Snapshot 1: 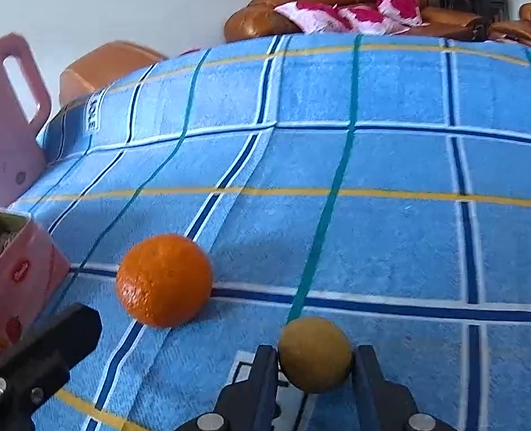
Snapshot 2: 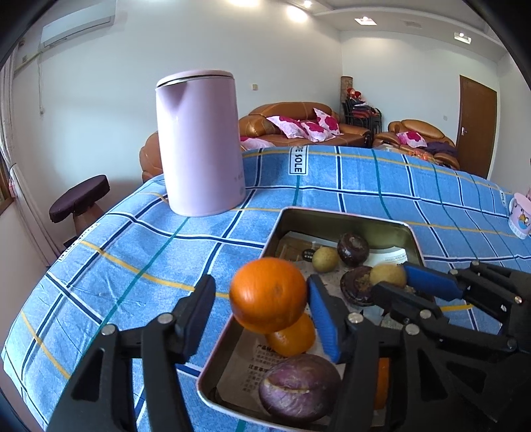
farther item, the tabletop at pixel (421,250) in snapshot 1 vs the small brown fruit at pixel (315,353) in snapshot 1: tabletop
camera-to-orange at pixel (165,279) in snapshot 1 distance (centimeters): 14.3
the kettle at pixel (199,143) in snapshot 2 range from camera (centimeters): 25.0
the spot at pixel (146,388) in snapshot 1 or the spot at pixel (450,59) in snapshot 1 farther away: spot at pixel (450,59) in snapshot 1
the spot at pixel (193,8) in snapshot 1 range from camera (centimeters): 209.8
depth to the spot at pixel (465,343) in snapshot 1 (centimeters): 11.4
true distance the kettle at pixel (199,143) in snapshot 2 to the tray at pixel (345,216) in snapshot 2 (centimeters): 20.6
